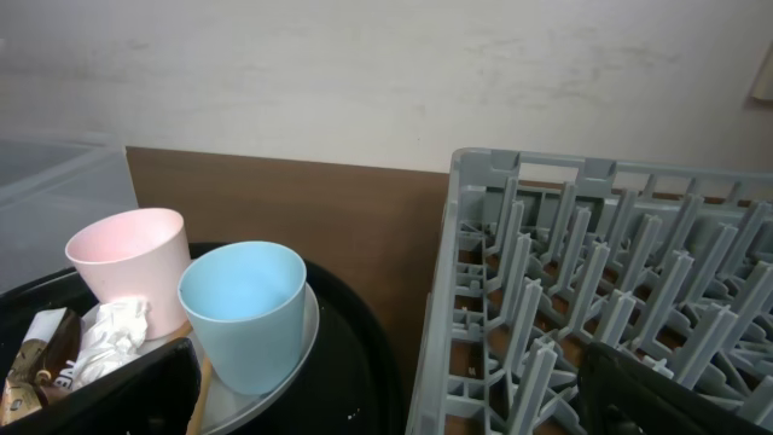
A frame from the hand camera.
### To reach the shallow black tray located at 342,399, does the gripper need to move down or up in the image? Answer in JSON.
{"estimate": "down"}

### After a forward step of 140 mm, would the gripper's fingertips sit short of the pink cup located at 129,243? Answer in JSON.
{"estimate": true}

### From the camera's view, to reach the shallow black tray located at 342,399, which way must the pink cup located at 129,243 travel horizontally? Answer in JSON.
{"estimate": "right"}

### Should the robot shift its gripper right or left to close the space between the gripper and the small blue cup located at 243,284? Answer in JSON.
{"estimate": "left"}

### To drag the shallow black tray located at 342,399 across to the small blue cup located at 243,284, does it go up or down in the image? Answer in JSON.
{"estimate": "up"}

